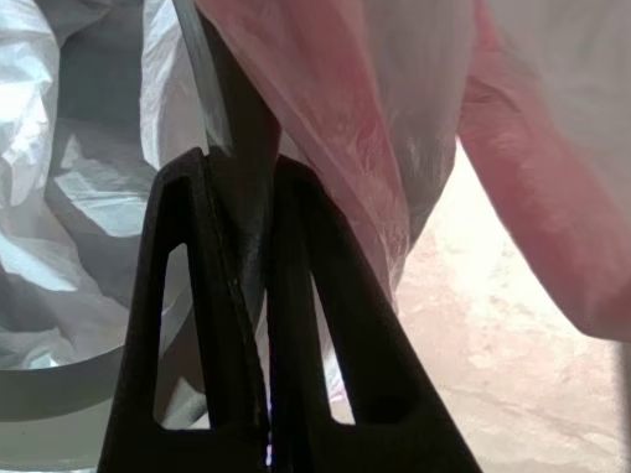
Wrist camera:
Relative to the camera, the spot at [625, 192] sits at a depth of 445 millimeters.
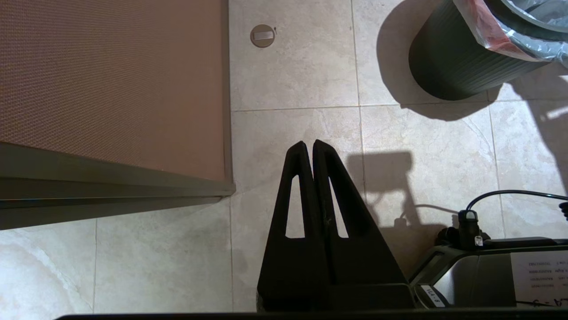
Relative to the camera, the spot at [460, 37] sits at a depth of 488 millimeters.
